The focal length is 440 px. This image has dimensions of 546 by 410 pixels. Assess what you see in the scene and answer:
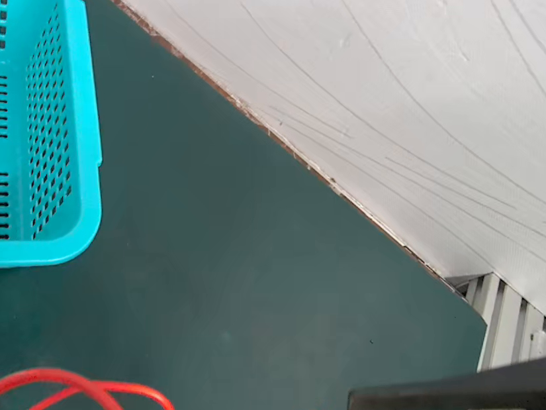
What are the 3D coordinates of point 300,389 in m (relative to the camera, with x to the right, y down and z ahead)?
(0.019, 0.145, 0.395)

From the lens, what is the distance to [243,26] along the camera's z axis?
52.5 centimetres

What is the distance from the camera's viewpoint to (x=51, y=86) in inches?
12.35

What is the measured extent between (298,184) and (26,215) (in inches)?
11.24

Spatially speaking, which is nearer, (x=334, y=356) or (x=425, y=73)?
(x=334, y=356)

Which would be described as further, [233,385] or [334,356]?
[334,356]

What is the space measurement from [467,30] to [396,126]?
10.7 centimetres

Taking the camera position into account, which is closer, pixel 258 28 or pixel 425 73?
pixel 425 73

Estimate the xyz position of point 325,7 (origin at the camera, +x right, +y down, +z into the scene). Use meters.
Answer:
(0.046, -0.184, 0.482)

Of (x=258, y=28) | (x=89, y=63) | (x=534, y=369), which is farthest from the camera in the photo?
(x=258, y=28)

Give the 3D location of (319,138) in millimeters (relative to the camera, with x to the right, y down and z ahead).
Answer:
(48, -75, 574)

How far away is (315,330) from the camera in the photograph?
43.1 centimetres

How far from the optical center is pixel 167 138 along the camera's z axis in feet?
1.44

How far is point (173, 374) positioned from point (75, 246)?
15.0 cm

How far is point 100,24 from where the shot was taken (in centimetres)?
46.0

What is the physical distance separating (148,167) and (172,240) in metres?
0.07

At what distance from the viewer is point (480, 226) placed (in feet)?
1.85

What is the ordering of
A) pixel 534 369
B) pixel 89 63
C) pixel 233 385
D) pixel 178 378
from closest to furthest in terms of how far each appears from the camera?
pixel 534 369
pixel 89 63
pixel 178 378
pixel 233 385

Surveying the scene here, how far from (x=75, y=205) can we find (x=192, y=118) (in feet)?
0.76

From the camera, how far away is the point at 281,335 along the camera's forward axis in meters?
0.41

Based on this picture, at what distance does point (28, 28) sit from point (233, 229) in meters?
0.26

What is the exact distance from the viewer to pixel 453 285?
62.7 centimetres

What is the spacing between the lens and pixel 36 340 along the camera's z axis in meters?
0.29
